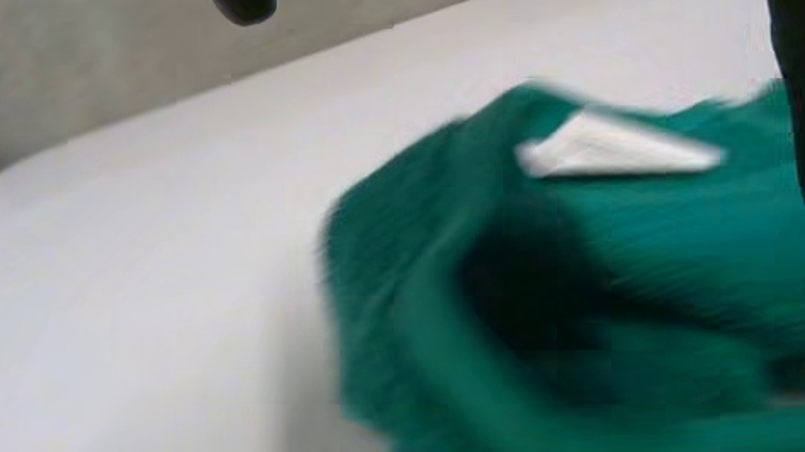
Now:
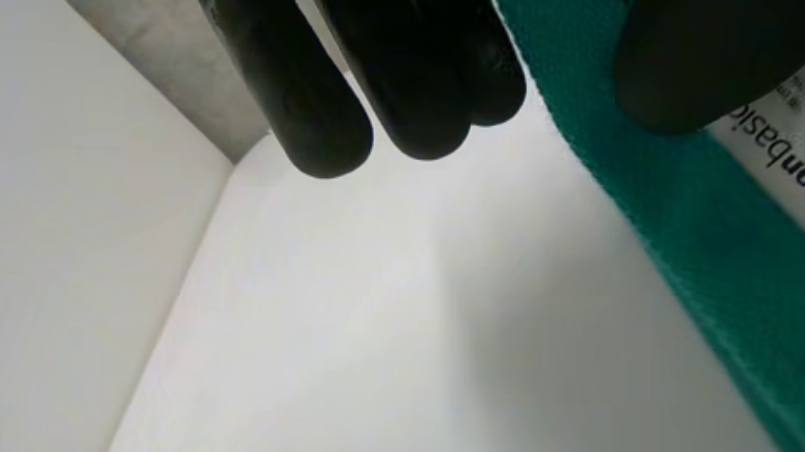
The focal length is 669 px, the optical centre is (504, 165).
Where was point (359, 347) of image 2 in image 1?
[58, 378]
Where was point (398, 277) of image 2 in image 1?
[118, 321]
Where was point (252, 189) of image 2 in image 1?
[3, 206]
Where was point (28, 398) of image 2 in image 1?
out of view
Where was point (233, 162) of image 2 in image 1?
out of view
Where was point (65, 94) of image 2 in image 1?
out of view
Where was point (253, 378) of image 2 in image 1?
out of view
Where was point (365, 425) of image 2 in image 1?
[38, 447]
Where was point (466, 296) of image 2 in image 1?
[170, 347]
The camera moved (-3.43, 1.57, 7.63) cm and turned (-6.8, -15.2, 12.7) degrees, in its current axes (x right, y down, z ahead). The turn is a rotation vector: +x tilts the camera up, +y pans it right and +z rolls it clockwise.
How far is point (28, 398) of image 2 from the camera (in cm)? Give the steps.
In image 1: out of view, so can't triangulate
Estimated depth ≈ 32.1 cm
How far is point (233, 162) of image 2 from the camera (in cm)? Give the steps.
In image 1: out of view, so can't triangulate
Estimated depth ≈ 63.9 cm
